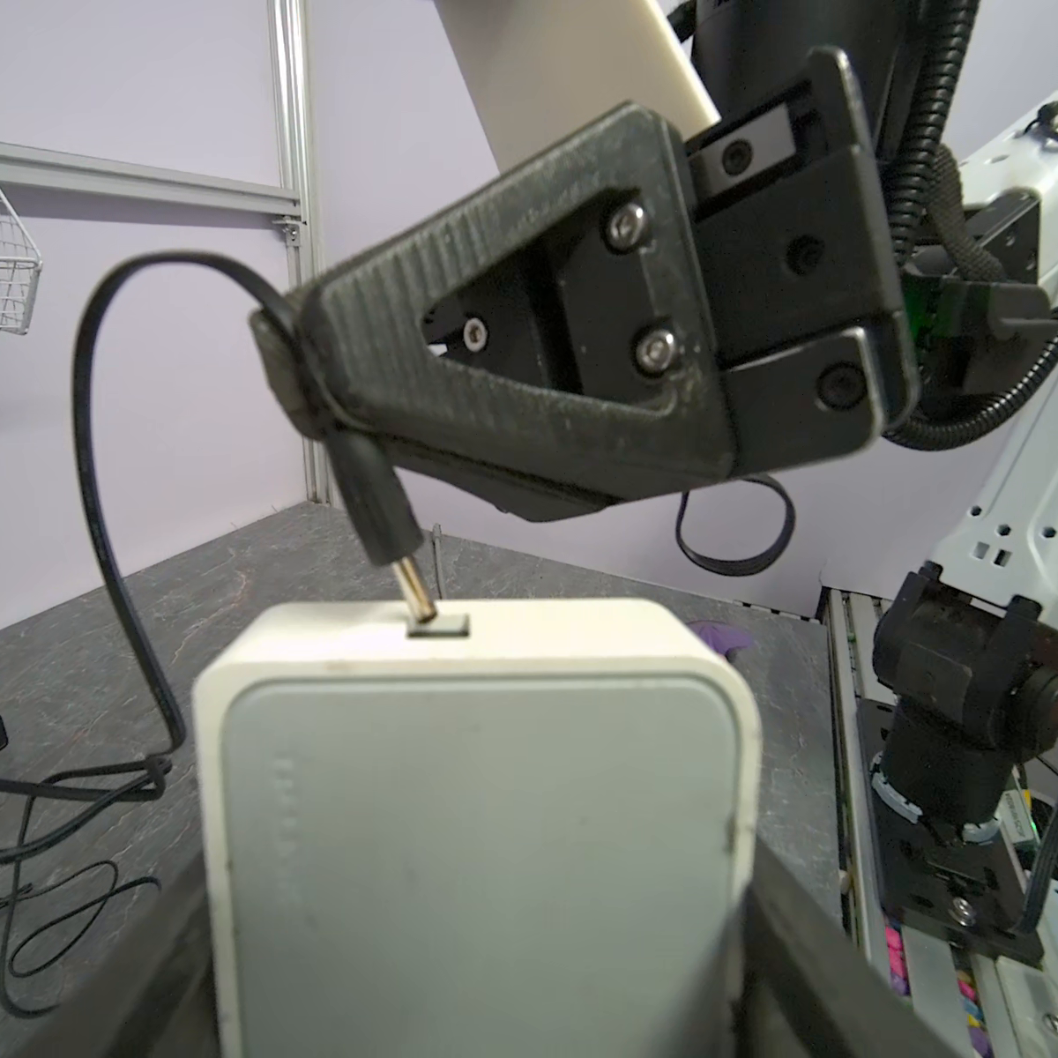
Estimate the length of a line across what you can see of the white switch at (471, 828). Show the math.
Real size ≈ 6.7 cm
Edge pixels: (202, 828), (755, 828)
Size in the image = 755 − 202 = 553 px
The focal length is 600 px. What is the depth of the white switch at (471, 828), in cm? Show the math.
Depth = focal length × real size / size in the image = 600 × 6.7 / 553 = 7.3 cm
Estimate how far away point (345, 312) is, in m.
0.075
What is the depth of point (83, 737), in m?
0.438
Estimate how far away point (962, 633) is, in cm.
33.4
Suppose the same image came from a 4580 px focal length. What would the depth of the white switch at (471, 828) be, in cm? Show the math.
Depth = focal length × real size / size in the image = 4580 × 6.7 / 553 = 55.5 cm
